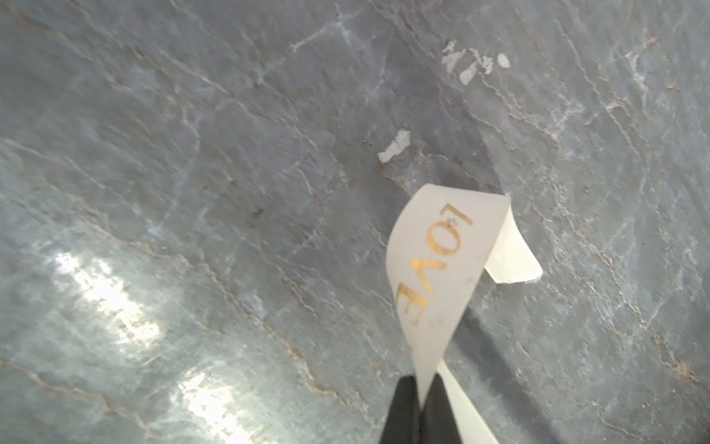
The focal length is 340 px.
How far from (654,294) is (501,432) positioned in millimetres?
137

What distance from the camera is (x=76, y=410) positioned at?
0.133 meters

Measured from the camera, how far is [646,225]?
0.636 ft

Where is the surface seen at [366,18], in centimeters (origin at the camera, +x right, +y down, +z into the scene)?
(0.6, -7.7, 13.6)

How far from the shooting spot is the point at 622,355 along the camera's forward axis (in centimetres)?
20.3

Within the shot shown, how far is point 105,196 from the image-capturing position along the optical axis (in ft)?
0.413

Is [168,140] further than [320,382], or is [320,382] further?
[320,382]

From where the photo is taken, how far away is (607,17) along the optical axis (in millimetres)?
166

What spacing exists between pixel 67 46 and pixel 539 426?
0.261m

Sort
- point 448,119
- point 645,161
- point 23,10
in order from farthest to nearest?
point 645,161, point 448,119, point 23,10

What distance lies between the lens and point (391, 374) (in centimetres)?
16.1

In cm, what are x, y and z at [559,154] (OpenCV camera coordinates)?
(11.1, -3.4, 16.9)

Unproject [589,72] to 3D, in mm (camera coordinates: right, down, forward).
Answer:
(129, -77, 167)

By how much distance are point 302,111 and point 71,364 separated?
108 mm

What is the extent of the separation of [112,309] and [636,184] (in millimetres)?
264

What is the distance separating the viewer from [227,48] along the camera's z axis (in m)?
0.127

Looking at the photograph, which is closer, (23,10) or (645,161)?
(23,10)

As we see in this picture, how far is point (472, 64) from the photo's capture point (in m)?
0.150

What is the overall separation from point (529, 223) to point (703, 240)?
0.165 m

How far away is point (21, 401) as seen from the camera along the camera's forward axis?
0.423 feet

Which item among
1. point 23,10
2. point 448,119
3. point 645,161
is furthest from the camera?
point 645,161

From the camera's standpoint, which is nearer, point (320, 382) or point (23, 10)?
point (23, 10)

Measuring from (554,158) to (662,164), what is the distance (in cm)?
9.4
